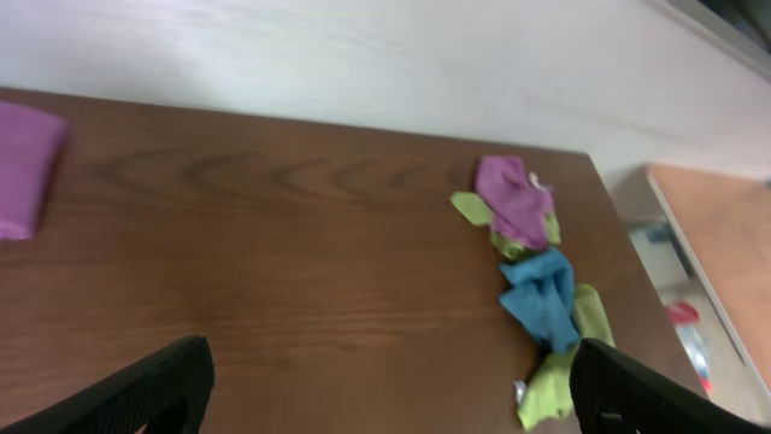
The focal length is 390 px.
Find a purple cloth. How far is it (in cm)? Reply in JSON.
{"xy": [521, 204], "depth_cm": 68.0}
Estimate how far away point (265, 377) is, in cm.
43.3
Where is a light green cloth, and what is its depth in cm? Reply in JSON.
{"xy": [547, 403], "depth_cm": 59.9}
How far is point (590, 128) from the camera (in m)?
0.939
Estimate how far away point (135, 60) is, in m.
0.474
